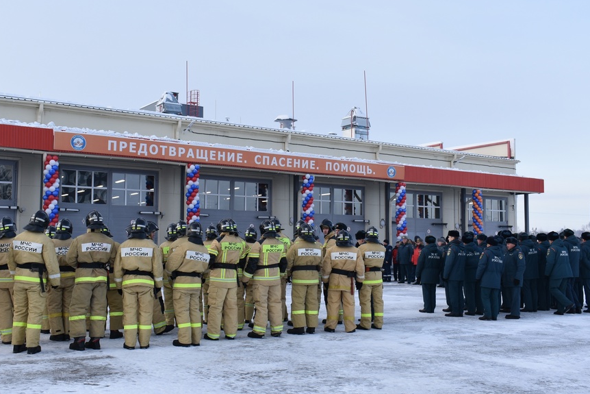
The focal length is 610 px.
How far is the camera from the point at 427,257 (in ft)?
45.7

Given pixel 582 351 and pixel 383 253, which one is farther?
pixel 383 253

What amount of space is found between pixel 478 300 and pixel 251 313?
5.55m

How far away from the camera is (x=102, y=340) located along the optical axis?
9.38 m

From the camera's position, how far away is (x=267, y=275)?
9.92m

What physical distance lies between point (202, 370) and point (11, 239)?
3.98 meters

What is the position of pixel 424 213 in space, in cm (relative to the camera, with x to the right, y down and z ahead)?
(651, 83, 3094)

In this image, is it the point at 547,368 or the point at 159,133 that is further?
the point at 159,133

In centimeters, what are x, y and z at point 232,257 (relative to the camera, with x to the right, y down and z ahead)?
(-100, 96, 969)

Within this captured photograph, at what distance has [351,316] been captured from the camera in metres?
10.5

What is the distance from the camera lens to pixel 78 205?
21.2 metres

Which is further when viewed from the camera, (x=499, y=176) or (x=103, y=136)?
(x=499, y=176)

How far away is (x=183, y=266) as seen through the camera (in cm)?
908

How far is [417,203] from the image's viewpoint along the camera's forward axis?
1207 inches

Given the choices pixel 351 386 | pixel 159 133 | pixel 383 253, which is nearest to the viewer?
pixel 351 386

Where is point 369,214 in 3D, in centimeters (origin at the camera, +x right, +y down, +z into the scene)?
(348, 80, 2852)

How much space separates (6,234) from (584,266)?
12.4 metres

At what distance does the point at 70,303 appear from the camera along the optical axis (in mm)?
8502

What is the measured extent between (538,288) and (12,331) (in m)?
11.6

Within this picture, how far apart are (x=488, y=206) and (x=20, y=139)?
24281 millimetres

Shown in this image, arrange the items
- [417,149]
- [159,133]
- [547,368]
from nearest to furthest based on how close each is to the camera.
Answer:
[547,368], [159,133], [417,149]

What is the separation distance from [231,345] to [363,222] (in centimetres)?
1958

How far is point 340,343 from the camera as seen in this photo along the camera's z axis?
9401 millimetres
